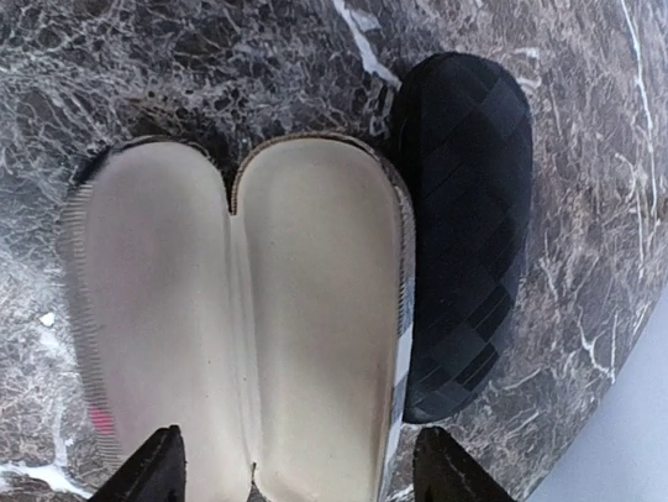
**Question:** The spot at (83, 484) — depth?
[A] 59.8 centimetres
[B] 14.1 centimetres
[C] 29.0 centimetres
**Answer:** [B] 14.1 centimetres

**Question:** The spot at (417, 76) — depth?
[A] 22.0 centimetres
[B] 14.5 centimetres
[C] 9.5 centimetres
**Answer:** [B] 14.5 centimetres

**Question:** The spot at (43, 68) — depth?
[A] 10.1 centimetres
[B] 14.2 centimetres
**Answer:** [A] 10.1 centimetres

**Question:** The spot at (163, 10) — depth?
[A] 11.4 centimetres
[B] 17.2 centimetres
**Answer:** [A] 11.4 centimetres

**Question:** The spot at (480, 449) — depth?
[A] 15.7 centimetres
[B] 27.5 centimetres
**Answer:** [B] 27.5 centimetres

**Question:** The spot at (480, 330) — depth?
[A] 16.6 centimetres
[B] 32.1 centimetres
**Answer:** [A] 16.6 centimetres

